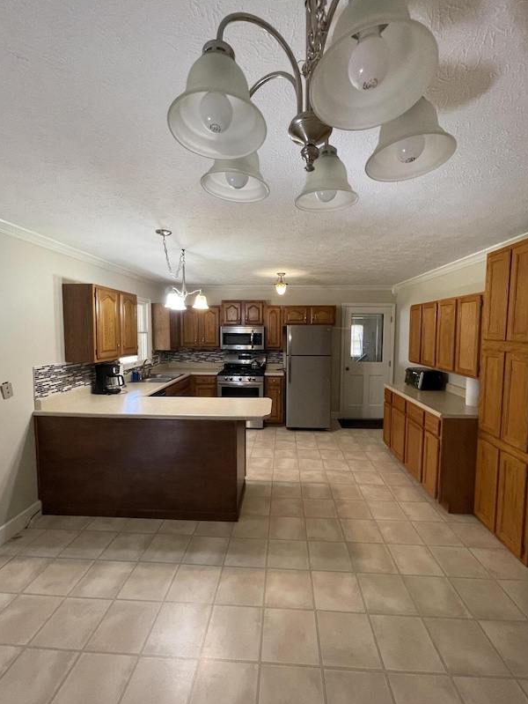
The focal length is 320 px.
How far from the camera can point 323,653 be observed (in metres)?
1.52

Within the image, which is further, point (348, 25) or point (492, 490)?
point (492, 490)

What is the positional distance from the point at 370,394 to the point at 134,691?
4892 mm

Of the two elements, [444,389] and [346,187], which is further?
[444,389]

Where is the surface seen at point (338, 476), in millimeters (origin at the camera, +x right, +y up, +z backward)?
(791, -1319, -3391)

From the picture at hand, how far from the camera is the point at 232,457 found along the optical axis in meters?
2.58

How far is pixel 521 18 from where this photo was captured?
783 mm

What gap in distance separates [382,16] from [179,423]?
2532 mm

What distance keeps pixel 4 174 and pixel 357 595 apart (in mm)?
2908

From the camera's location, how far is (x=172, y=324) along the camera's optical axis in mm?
5240

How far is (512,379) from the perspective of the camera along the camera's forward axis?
86.5 inches

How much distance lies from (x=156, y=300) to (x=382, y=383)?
402 centimetres

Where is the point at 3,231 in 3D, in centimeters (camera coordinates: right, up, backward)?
(-184, 85, -229)

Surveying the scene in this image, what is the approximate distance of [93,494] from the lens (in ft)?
8.79

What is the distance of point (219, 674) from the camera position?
142 cm

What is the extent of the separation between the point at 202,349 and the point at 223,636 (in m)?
4.33

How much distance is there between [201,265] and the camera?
3.79m

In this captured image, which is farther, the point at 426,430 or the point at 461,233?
the point at 426,430

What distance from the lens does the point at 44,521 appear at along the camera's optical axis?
2604mm

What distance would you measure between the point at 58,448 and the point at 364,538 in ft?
8.36

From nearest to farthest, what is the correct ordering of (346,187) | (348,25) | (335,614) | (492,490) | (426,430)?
(348,25) < (346,187) < (335,614) < (492,490) < (426,430)

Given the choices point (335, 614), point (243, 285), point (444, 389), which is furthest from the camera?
point (243, 285)

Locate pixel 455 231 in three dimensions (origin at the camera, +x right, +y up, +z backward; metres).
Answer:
(1.42, 0.89, -2.38)
